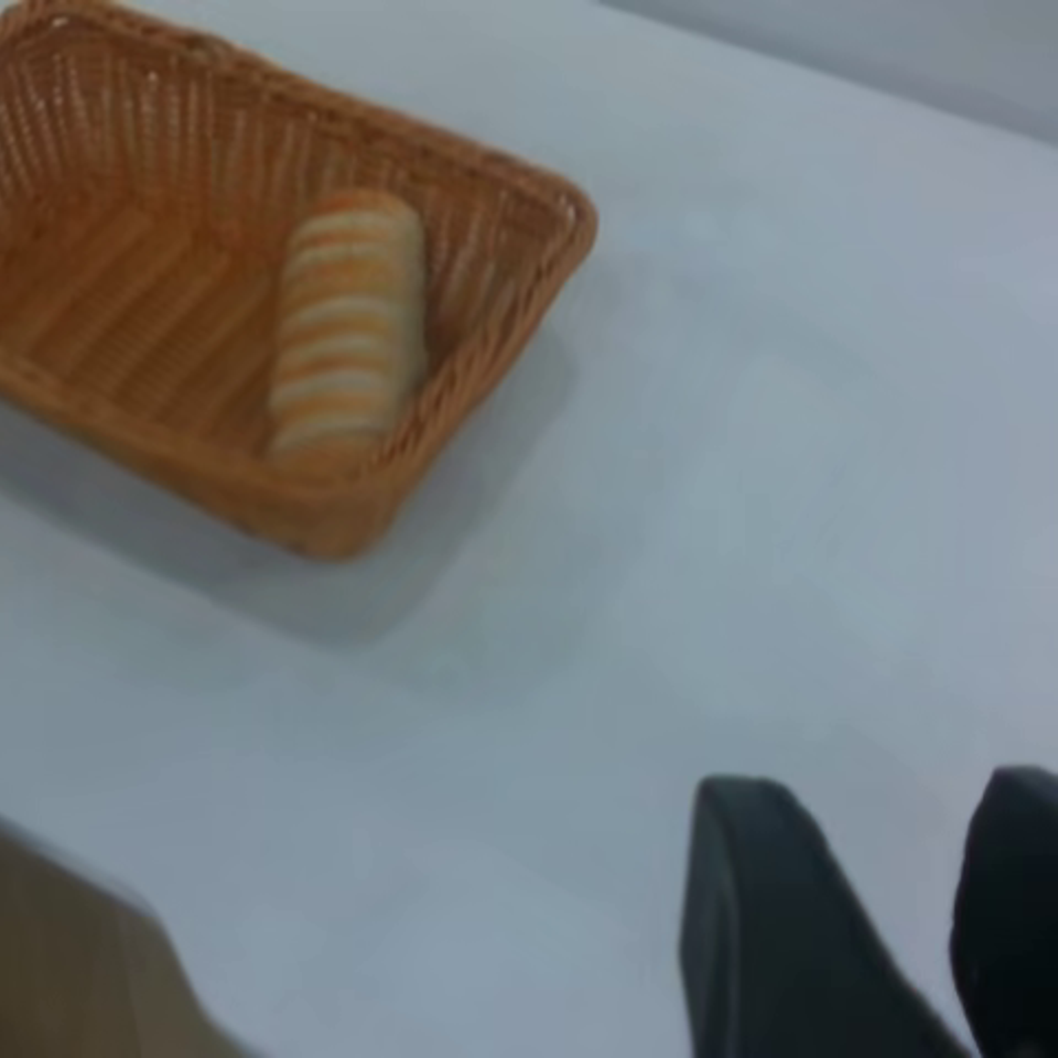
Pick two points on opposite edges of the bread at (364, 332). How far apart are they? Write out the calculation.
True size: about 5.9 cm
Edges: (278, 324), (421, 338)
Size in the image = sqrt((421 - 278)^2 + (338 - 324)^2) = 144 px
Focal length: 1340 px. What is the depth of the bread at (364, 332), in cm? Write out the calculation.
Distance = focal length * true size / size in the image = 1340 * 5.9 / 144 = 54.9 cm
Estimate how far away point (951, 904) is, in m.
0.460
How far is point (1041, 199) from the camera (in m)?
0.668
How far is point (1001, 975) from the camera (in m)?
0.120
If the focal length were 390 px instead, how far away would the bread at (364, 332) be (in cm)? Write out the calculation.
Distance = focal length * true size / size in the image = 390 * 5.9 / 144 = 16.0 cm
